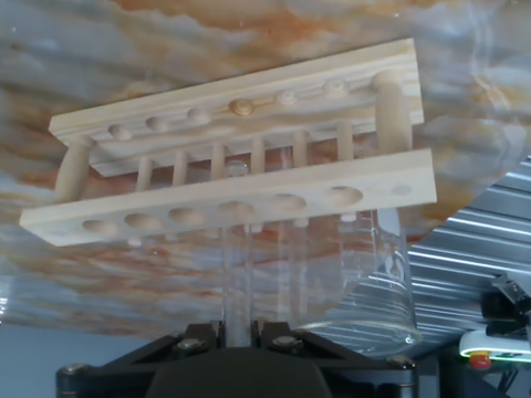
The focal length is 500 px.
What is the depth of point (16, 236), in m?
0.525
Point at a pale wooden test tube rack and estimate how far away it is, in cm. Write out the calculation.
Location: (341, 95)
Endpoints: (56, 200), (421, 120)
Apparent size = √((421 - 56)² + (200 - 120)²) = 374 px
Physical size ≈ 23.0 cm
Distance from the camera = focal length · physical size / apparent size = 500 · 23.0 / 374 = 30.7 cm
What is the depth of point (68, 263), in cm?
59.0
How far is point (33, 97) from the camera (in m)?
0.327
